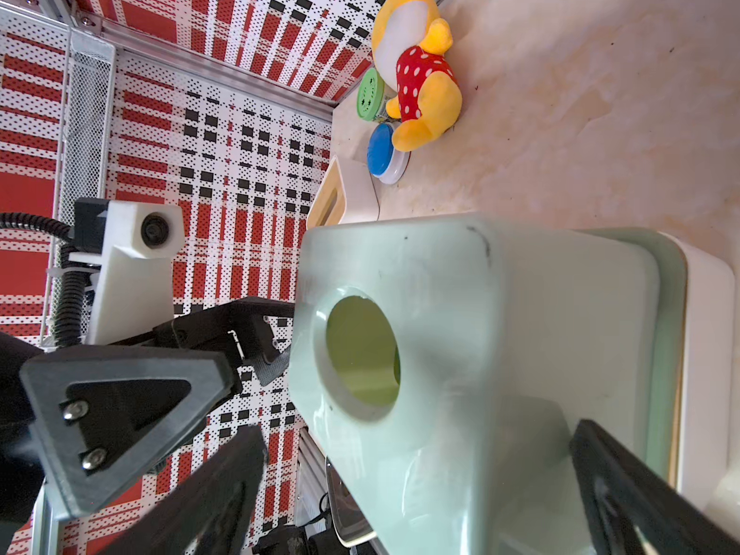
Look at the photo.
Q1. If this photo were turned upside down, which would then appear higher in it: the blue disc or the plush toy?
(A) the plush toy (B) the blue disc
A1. B

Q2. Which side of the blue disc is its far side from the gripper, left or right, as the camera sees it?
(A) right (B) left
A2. B

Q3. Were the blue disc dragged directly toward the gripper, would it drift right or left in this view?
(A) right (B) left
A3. A

